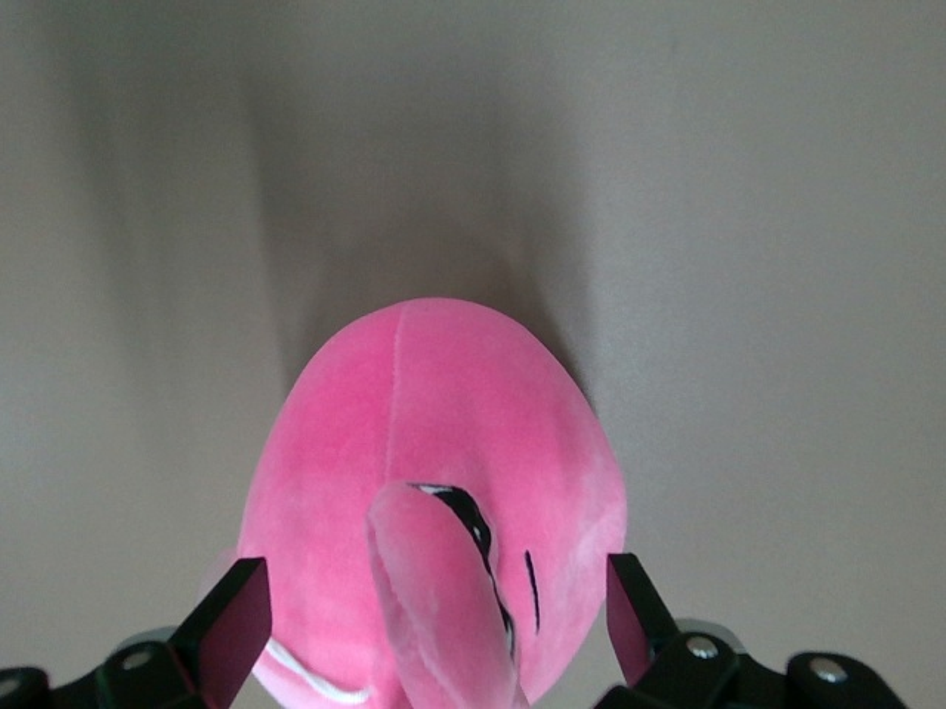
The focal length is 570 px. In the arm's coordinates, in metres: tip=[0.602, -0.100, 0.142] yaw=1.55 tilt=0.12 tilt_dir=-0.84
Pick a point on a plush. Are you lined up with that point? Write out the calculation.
Plush: pixel (435, 513)
Where the gripper would land: (438, 564)
Gap right in the image ≈ 0.002 m
Gap up in the image ≈ 0.022 m
Image right, in the arm's axes = (cos(yaw), sin(yaw)) = (cos(1.55), sin(1.55)) = (0.021, 1.000)
Image up, in the arm's axes = (-sin(yaw), cos(yaw)) = (-1.000, 0.021)
Move = gap right × image right + gap up × image up = 0.002 × (0.021, 1.000) + 0.022 × (-1.000, 0.021) = (-0.022, 0.002) m
New position = tip + move = (0.602, -0.100) + (-0.022, 0.002) = (0.580, -0.098) m
Distance to move = √((-0.022)² + 0.002²) = 0.022 m
Lined up (within 0.02 m)? 0.022 ≥ 0.02, so no
